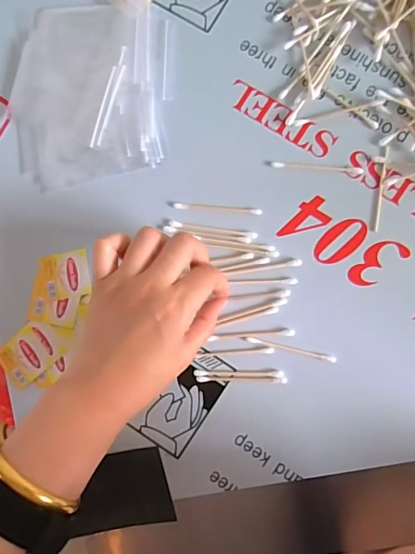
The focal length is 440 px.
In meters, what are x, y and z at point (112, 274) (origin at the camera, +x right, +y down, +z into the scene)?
(-0.065, -0.002, 0.301)

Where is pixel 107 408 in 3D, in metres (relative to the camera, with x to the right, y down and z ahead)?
(-0.065, 0.085, 0.285)

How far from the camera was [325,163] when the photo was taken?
1.168 feet

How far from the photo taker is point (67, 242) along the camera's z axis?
382 mm

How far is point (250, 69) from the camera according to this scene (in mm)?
366

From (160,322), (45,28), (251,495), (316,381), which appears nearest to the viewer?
(160,322)

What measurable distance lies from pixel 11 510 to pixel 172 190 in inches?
9.91

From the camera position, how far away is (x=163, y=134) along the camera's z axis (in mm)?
369

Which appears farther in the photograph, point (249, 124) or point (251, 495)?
point (251, 495)

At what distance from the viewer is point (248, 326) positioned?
35.8cm

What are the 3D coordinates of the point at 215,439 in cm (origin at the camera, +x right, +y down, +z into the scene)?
(0.7, 13.4, 36.1)

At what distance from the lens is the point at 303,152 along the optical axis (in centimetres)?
35.8

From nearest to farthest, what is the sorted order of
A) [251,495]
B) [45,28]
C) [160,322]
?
[160,322] → [45,28] → [251,495]

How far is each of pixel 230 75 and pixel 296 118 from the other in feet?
0.22

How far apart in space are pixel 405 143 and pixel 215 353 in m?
0.23

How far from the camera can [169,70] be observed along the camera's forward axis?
0.37 m

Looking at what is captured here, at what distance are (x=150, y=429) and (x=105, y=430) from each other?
0.289 feet

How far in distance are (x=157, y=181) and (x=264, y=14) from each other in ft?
0.54

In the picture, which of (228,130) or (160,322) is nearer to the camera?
(160,322)

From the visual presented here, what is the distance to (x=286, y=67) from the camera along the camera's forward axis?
0.36 m

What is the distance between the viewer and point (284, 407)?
13.91 inches

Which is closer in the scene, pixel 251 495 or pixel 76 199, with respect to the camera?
pixel 76 199

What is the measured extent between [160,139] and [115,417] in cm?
22.3
